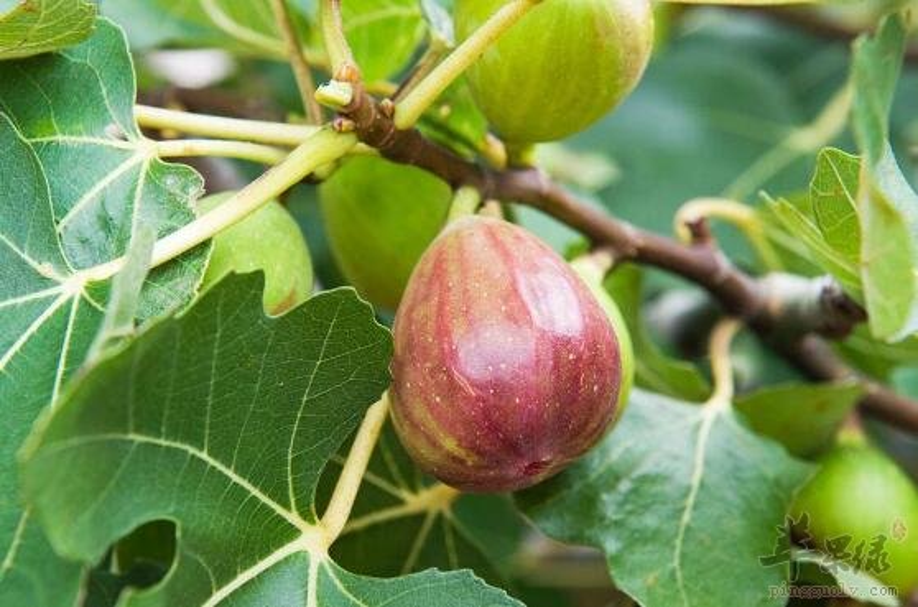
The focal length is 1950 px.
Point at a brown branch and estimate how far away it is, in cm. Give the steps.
Location: (594, 224)
Edge pixels: (347, 115), (851, 328)
Size in pixels = √((851 − 347)² + (328 − 115)²) = 547 px
Actual size ≈ 12.3 cm
Distance from the camera = focal length × actual size ÷ size in pixels = 1950 × 12.3 ÷ 547 = 43.8 cm
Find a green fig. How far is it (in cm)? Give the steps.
Location: (617, 326)
Edge pixels: (588, 259), (624, 412)
Size in pixels = √((624 − 588)² + (412 − 259)²) = 157 px
Actual size ≈ 3.2 cm
Distance from the camera = focal length × actual size ÷ size in pixels = 1950 × 3.2 ÷ 157 = 39.7 cm
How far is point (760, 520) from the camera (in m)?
0.416
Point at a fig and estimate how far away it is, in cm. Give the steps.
Location: (500, 361)
Edge pixels: (481, 216), (514, 489)
Size in pixels = √((514 − 481)² + (489 − 216)²) = 275 px
Actual size ≈ 5.1 cm
Distance from the camera = focal length × actual size ÷ size in pixels = 1950 × 5.1 ÷ 275 = 36.2 cm
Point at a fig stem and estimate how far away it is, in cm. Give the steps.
Location: (239, 201)
Edge pixels: (74, 287), (354, 135)
Size in pixels = √((354 − 74)² + (287 − 135)²) = 319 px
Actual size ≈ 6.0 cm
Distance from the camera = focal length × actual size ÷ size in pixels = 1950 × 6.0 ÷ 319 = 36.7 cm
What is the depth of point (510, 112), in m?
0.396
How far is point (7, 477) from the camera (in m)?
0.346
